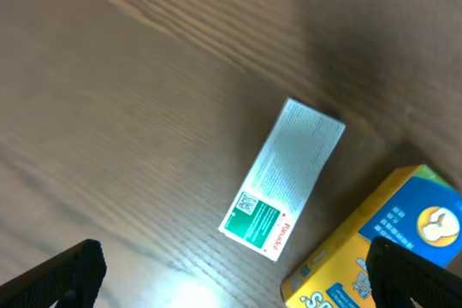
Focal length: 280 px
remaining end effector advance to the white-and-green box at pixel (x=269, y=202)?
108mm
Sideways move to line up with the yellow box at pixel (x=413, y=204), please.
right by 129mm
If the jaws kept going straight ahead, would they pass within 50mm of the white-and-green box at pixel (x=269, y=202)? Yes or no?
no
Is the yellow box at pixel (x=413, y=204) still farther away than 36mm along the line the tool tip is pointing? Yes or no?
yes
